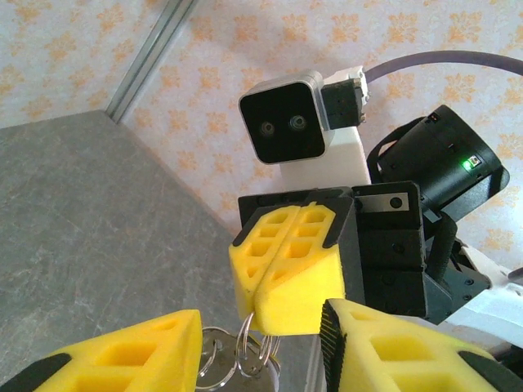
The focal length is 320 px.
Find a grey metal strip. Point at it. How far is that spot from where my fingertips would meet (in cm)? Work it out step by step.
Where the fingertips would meet: at (261, 315), depth ≈ 9.4 cm
Grey metal strip: at (175, 14), depth ≈ 62.4 cm
Ahead = object depth - fingertip depth = 62.4 - 9.4 = 53.0 cm
Right of the fingertips ≈ -16.2 cm
Down from the fingertips ≈ -39.2 cm
Straight-line distance = √(ahead² + right² + down²) = √(53.0² + (-16.2)² + (-39.2)²) = 67.9 cm
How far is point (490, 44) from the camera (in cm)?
51.8
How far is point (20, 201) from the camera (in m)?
0.47
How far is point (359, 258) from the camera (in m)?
0.15
